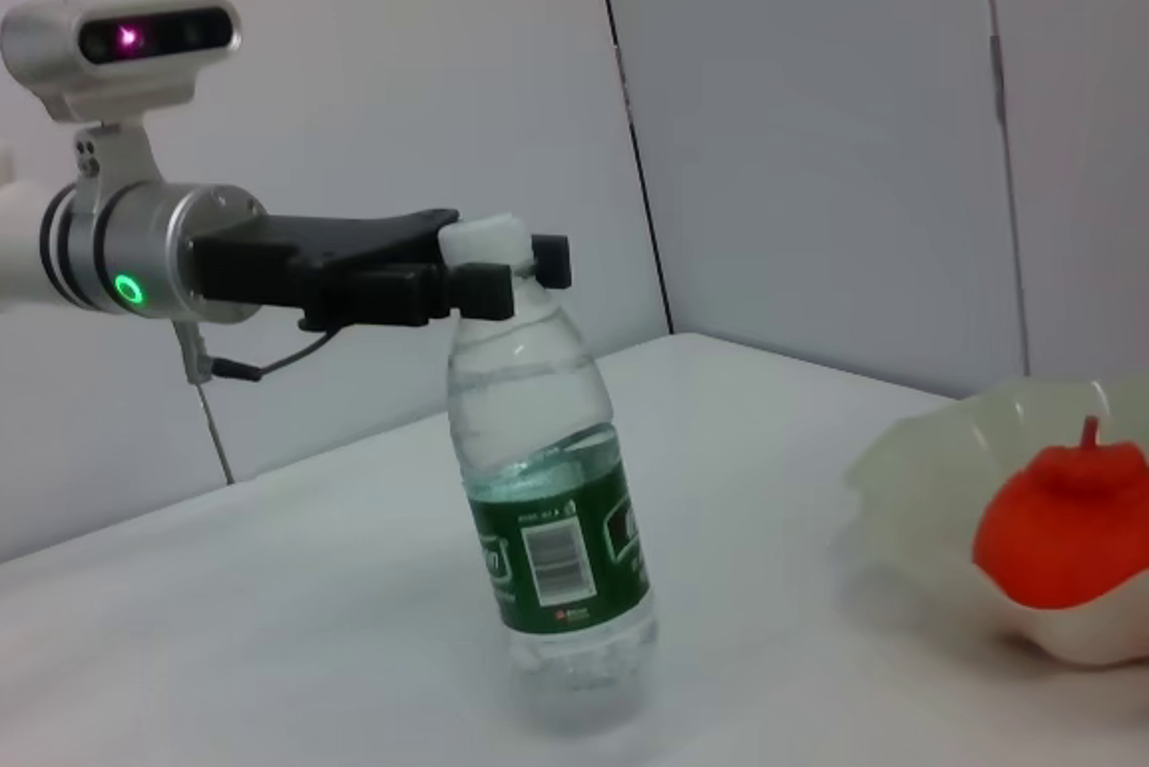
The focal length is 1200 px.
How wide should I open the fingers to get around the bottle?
0.060 m
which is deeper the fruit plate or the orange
the fruit plate
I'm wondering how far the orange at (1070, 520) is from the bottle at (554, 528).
0.199 m
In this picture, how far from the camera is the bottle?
0.447 m
